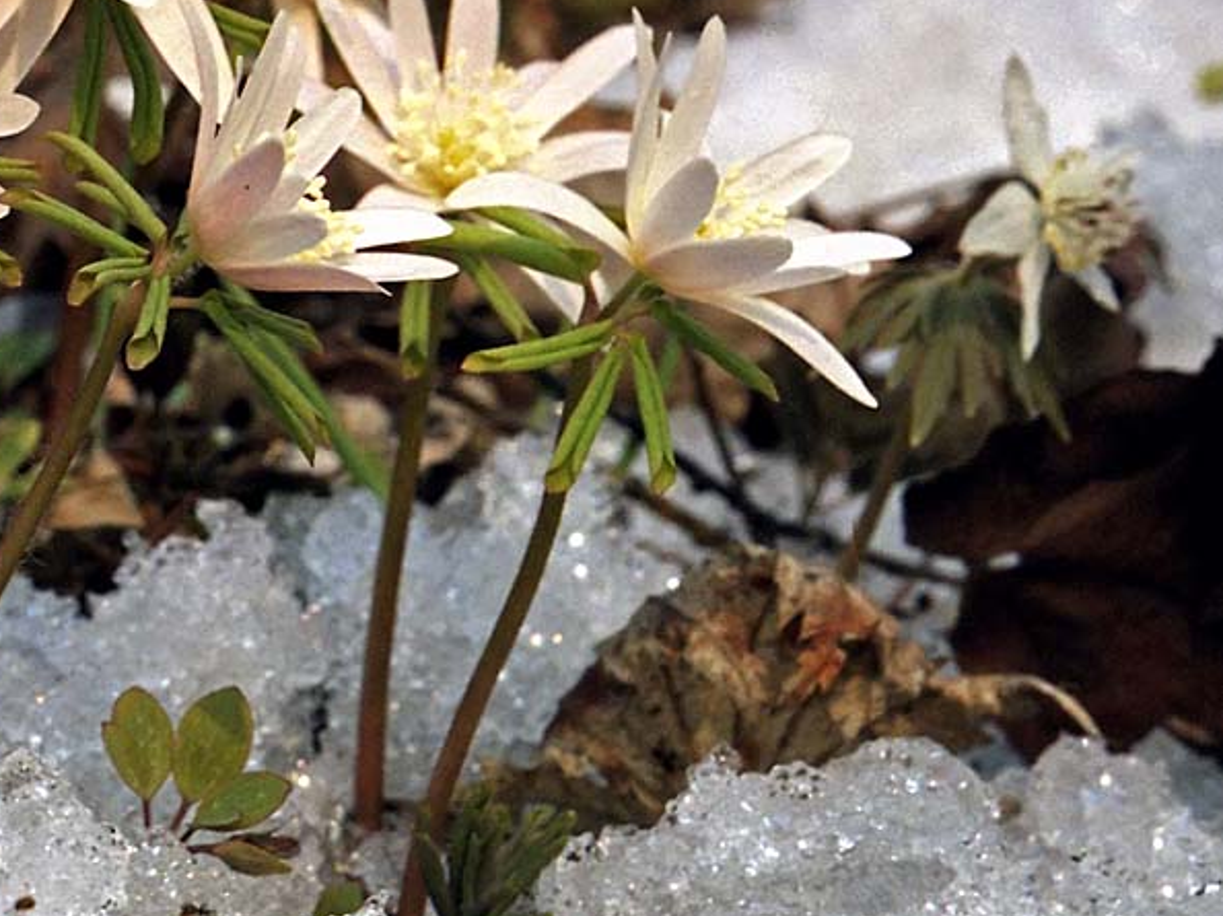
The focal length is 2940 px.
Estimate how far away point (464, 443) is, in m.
0.300
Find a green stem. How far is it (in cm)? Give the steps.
Position in the image: (390, 573)
Edges: (361, 824), (435, 280)
Size in the image = √((435 - 361)² + (824 - 280)²) = 549 px
Physical size ≈ 4.4 cm
Distance from the camera = focal length · physical size / size in the image = 2940 · 4.4 / 549 = 23.6 cm
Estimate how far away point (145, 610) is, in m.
0.263
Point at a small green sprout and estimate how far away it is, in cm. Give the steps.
Position in the image: (200, 774)
Edges: (122, 694), (287, 869)
Size in the image = √((287 - 122)² + (869 - 694)²) = 241 px
Physical size ≈ 1.9 cm
Distance from the camera = focal length · physical size / size in the image = 2940 · 1.9 / 241 = 23.2 cm
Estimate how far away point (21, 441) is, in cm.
27.9
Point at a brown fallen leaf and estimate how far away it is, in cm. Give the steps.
Position in the image: (748, 688)
Edges: (493, 774), (1077, 705)
Size in the image = √((1077 - 493)² + (774 - 705)²) = 588 px
Physical size ≈ 4.9 cm
Distance from the camera = focal length · physical size / size in the image = 2940 · 4.9 / 588 = 24.5 cm
